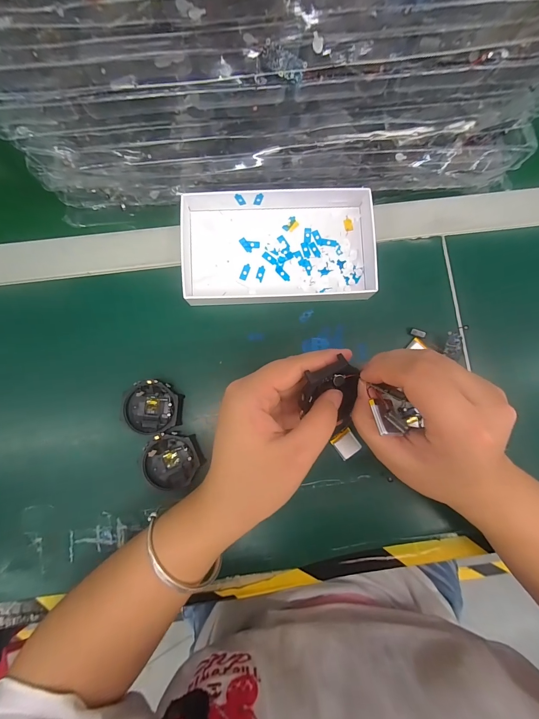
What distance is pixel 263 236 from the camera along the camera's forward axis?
302 mm

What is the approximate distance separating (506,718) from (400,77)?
0.41 m

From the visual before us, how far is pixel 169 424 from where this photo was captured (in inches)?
10.83

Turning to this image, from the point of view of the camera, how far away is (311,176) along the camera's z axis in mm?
290

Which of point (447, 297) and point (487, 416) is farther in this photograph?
point (447, 297)

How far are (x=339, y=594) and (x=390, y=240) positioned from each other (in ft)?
1.19

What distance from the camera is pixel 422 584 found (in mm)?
362

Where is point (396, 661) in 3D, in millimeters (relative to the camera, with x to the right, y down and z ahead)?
(92, 220, 223)

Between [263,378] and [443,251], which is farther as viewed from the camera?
[443,251]

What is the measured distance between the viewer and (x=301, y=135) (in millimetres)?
270

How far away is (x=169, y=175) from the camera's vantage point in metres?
0.28

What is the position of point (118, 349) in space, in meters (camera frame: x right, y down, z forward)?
(-0.278, -0.019, 0.565)

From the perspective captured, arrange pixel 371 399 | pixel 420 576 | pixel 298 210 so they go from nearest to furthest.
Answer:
pixel 371 399, pixel 298 210, pixel 420 576

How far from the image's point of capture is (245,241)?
30.2 centimetres

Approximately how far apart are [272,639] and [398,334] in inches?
11.39

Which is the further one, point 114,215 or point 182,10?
point 114,215

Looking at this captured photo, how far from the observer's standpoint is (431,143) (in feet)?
0.87

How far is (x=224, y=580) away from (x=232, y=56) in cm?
38.6

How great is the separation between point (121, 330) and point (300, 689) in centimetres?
54.4

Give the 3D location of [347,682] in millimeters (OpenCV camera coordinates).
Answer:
(54, 226, 214)

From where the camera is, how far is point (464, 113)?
0.845ft

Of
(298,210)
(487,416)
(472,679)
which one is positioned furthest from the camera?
(298,210)

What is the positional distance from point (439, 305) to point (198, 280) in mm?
238
